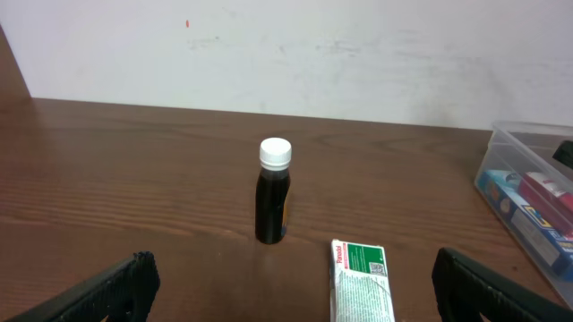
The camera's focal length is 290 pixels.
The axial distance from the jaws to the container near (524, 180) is 22.5 centimeters.
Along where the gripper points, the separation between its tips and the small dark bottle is 17.1 centimeters.
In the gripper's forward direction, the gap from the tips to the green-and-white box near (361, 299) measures 8.9 centimeters.
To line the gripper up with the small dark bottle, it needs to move 1.4 centimeters to the left.
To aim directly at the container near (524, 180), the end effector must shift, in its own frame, down.
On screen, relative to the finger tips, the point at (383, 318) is lower.
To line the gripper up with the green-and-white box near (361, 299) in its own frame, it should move 5.9 centimeters to the right and 12.9 centimeters down.
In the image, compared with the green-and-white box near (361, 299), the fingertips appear higher.
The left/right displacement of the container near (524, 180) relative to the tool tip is 27.8 centimeters to the right.
